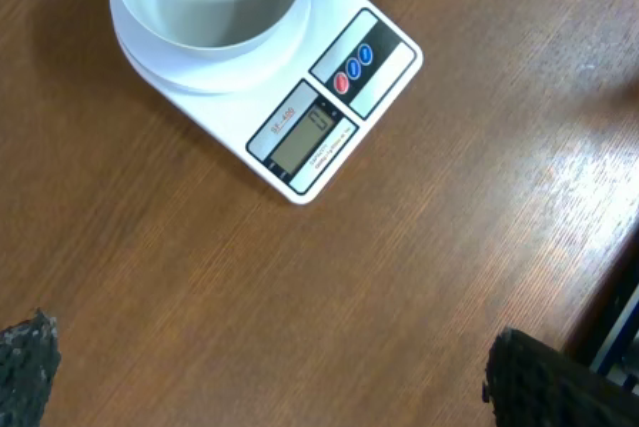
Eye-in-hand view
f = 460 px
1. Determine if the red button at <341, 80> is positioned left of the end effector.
no
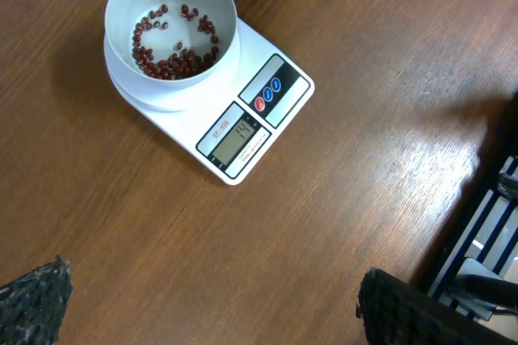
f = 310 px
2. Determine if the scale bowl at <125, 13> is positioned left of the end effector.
yes
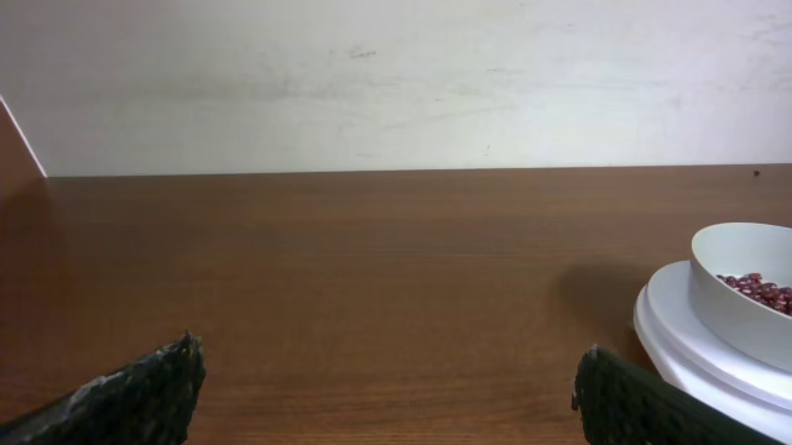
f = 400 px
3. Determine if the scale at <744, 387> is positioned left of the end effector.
no
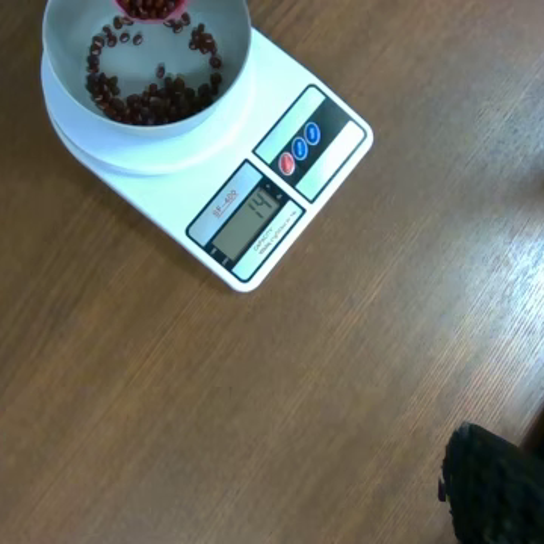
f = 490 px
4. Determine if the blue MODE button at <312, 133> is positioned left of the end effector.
no
